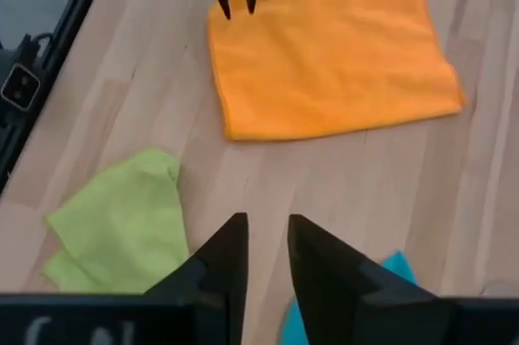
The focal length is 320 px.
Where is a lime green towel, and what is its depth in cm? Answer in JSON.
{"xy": [117, 224], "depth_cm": 32.6}
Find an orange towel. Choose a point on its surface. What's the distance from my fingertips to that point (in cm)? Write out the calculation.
Where the fingertips would meet: pixel (272, 235), depth ≈ 10.9 cm
Orange towel: pixel (332, 68), depth ≈ 41.2 cm
Forward = object depth - fingertip depth = 41.2 - 10.9 = 30.3 cm
Right of the fingertips ≈ 10.7 cm
Down from the fingertips ≈ -16.2 cm
Distance = √(forward² + right² + down²) = √(30.3² + 10.7² + (-16.2)²) = 36.0 cm
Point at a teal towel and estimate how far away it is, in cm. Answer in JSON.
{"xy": [294, 328], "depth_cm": 35.0}
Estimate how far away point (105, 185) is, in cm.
35.2
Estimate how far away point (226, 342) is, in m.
0.067
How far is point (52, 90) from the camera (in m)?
0.405
